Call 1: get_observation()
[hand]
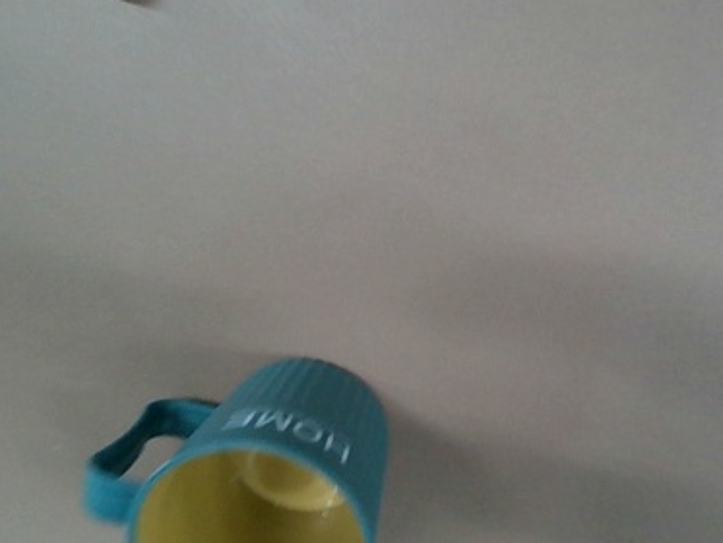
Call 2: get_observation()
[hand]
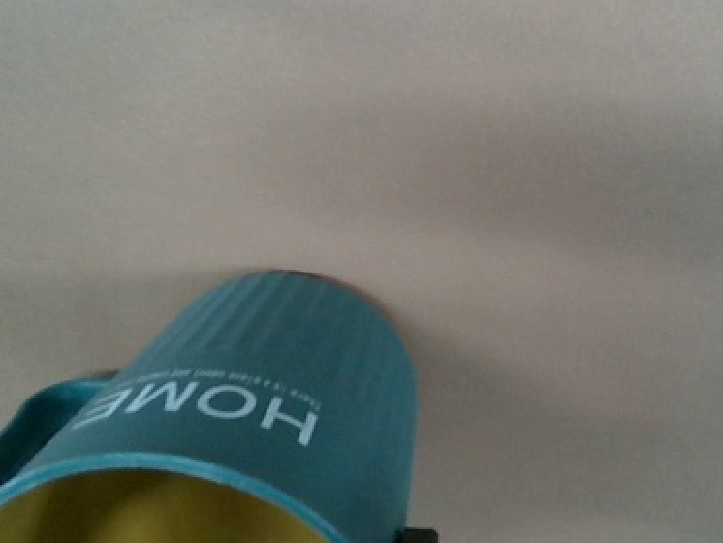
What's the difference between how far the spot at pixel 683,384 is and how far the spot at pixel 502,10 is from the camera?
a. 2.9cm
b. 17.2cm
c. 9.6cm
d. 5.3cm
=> a.
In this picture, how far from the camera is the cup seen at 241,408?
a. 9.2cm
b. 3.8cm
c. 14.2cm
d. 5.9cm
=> c.
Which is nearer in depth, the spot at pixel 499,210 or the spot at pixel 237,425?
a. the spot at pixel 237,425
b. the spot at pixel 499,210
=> a.
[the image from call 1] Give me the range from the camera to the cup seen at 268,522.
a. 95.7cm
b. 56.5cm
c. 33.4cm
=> c.
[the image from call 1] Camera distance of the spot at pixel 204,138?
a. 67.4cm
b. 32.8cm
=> b.
